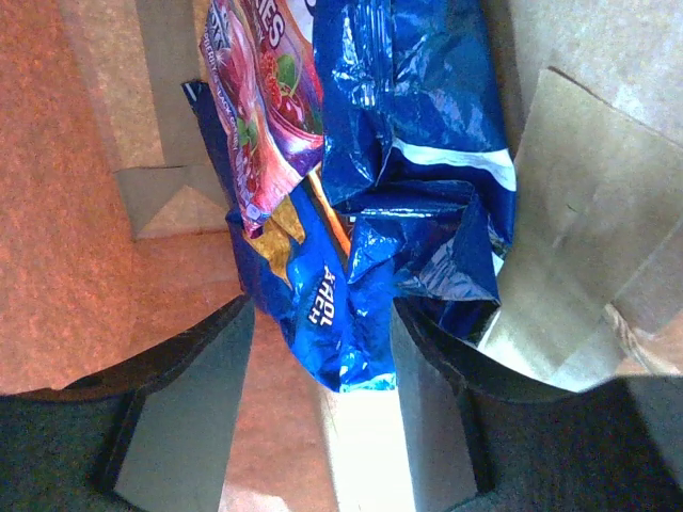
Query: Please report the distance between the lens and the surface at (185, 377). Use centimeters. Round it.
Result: 8 centimeters
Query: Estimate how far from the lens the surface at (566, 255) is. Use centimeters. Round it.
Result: 10 centimeters
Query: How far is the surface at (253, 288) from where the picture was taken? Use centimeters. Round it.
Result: 30 centimeters
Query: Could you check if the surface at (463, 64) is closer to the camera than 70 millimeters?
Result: no
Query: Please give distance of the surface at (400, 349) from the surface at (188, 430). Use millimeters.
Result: 65 millimeters
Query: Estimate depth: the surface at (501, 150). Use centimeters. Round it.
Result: 10 centimeters
